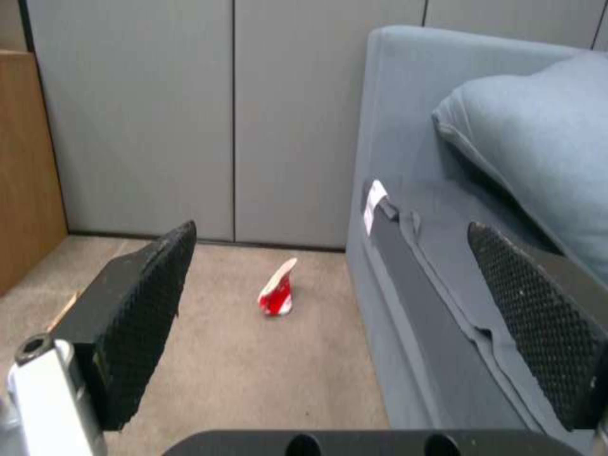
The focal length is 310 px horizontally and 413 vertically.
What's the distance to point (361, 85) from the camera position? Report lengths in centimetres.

About 101.0 centimetres

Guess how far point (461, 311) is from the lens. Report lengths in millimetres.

About 395 millimetres

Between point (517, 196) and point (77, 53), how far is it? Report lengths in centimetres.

About 122.4 centimetres

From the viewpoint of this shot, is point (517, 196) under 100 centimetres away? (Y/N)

Y

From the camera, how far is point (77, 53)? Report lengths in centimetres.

About 94.6 centimetres

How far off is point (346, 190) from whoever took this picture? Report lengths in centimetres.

About 113.1 centimetres

